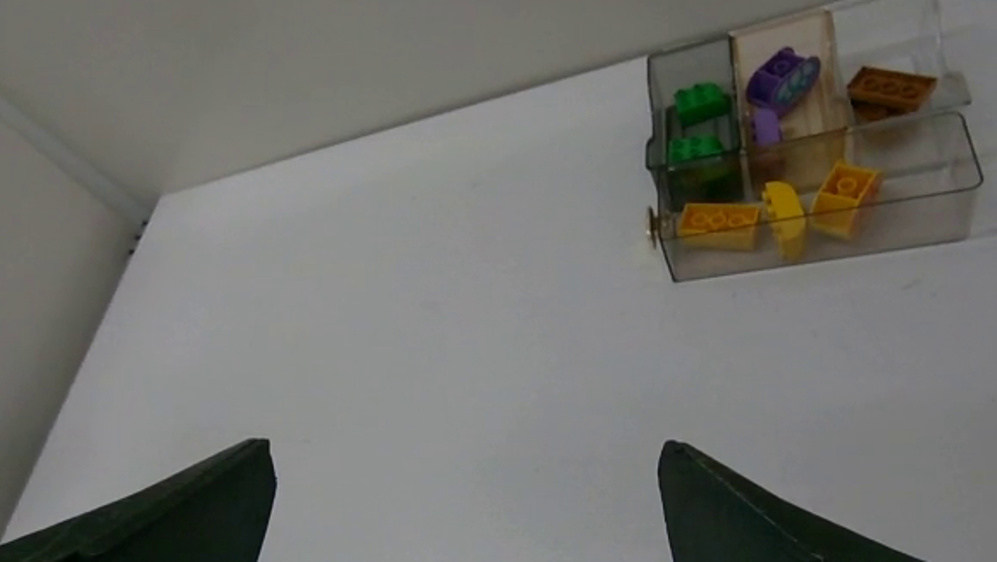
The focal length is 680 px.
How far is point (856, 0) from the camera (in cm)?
68.1
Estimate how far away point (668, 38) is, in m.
0.76
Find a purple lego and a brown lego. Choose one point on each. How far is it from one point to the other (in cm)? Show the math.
Purple lego: at (777, 87), depth ≈ 61.3 cm
Brown lego: at (889, 88), depth ≈ 57.4 cm
Offset in the image plane ≈ 8.2 cm
Depth offset = 61.3 − 57.4 = 3.9 cm
Total distance = √(offset in the image plane² + depth offset²) = √(8.2² + 3.9²) = 9.1 cm
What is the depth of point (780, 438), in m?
0.49
